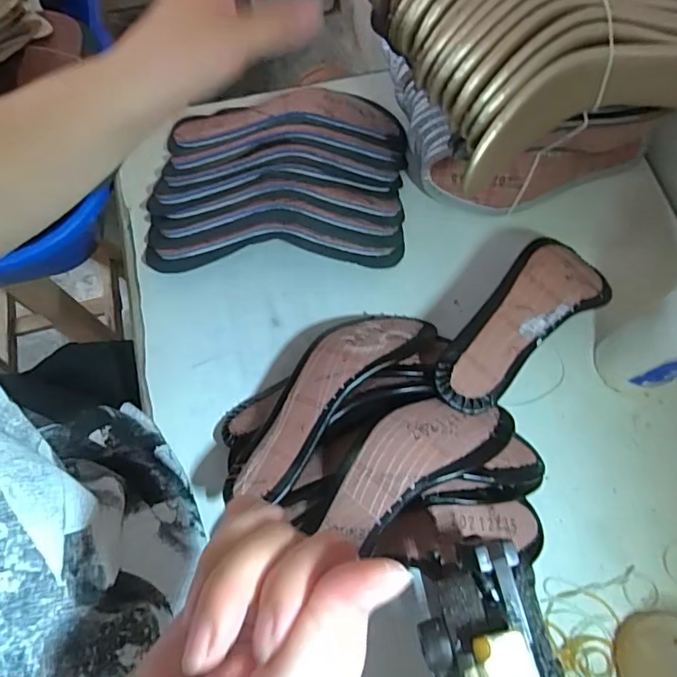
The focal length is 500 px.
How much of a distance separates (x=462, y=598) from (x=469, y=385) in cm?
15.7

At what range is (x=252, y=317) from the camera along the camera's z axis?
0.45 m

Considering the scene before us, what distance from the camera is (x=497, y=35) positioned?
0.31 metres

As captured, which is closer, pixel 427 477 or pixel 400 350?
pixel 427 477

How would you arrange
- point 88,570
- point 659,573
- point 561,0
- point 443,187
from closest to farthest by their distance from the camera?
point 88,570 < point 561,0 < point 659,573 < point 443,187

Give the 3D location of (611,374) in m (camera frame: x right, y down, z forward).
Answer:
(0.226, 0.030, 0.416)

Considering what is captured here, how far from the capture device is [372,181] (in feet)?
1.51

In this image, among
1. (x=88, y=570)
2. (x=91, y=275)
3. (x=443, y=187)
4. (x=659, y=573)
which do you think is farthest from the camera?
(x=91, y=275)

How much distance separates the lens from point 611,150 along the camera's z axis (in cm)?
44.0

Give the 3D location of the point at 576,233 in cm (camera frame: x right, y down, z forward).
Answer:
(22.4, -9.8, 47.3)

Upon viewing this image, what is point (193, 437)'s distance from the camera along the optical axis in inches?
16.55

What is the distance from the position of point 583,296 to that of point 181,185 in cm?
36.3

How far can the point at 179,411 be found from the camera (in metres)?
0.43

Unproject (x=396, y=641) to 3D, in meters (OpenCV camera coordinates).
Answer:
(0.045, 0.238, 0.395)

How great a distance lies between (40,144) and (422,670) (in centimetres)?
45.3

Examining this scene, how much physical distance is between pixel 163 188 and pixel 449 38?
0.934 feet

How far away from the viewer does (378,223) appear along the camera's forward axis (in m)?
0.45

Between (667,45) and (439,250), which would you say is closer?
(667,45)

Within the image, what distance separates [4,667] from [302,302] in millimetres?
322

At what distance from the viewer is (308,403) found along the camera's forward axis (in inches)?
14.60

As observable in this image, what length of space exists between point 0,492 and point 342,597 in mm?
146

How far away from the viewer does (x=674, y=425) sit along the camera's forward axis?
1.362 ft
